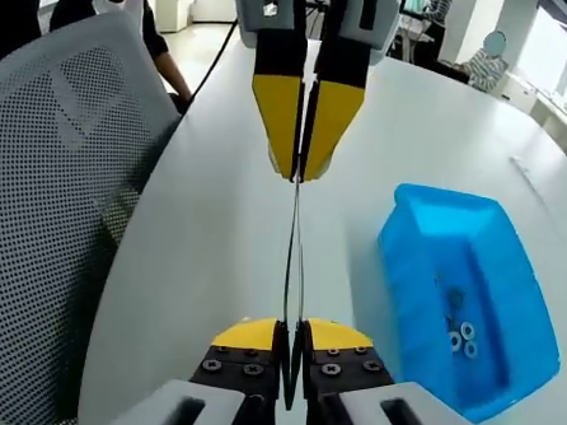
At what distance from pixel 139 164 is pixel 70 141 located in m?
0.085

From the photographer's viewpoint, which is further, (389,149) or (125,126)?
(389,149)

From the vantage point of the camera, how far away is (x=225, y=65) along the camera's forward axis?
433mm

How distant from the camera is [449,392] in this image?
0.295 feet

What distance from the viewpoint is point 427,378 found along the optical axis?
0.110 metres

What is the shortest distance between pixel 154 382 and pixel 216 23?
4.966m

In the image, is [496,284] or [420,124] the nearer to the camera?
[496,284]

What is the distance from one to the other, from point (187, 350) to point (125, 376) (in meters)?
0.046

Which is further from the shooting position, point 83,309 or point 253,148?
point 253,148

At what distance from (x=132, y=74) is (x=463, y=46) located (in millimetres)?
4796

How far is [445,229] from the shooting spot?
0.210m

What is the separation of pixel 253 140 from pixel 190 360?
0.222 meters

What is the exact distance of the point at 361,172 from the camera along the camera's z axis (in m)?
0.270

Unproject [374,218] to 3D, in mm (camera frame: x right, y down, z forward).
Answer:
(80, 6, 229)

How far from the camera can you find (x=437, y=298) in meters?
0.124

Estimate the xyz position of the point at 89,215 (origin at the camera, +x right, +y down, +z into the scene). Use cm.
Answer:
(-16.1, 0.5, 18.1)

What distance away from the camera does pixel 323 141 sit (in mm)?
114

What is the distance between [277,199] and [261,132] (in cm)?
10.3

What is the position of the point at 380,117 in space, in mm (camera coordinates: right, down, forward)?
(145, -141, 366)

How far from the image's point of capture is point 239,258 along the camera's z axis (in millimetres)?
187

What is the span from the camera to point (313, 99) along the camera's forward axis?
10.8 cm

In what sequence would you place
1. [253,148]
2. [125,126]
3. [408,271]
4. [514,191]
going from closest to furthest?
[408,271], [125,126], [253,148], [514,191]

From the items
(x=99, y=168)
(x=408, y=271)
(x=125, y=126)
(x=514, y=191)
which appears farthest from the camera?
(x=514, y=191)
